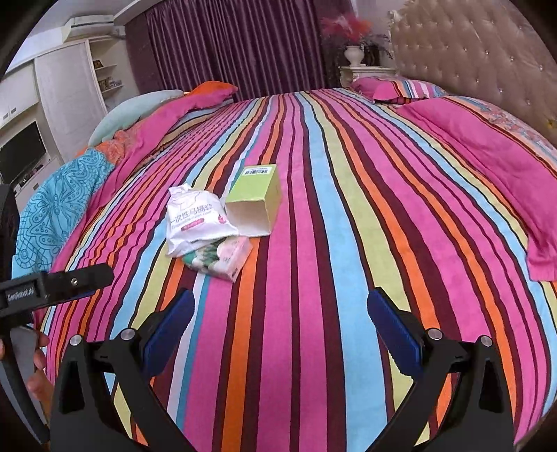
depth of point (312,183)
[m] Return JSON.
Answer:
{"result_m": 0.329}
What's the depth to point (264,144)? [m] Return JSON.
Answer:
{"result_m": 0.493}
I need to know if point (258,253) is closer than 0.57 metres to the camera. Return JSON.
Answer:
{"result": true}
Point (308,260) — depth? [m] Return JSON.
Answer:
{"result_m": 0.226}
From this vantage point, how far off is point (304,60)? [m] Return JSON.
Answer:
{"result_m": 1.954}
